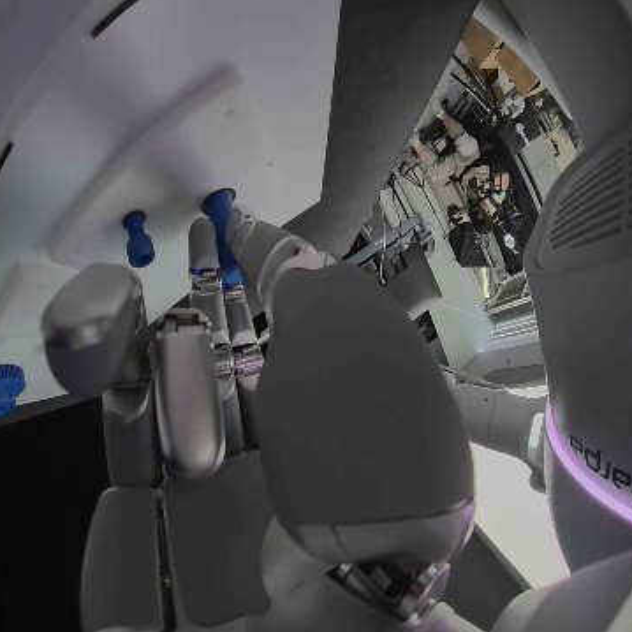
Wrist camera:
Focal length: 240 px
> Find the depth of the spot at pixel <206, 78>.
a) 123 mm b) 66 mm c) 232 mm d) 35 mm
b
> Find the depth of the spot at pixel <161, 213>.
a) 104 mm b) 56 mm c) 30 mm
a
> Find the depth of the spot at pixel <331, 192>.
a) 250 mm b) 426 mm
a
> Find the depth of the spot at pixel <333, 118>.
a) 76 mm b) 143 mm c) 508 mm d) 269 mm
b
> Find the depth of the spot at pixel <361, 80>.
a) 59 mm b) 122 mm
b
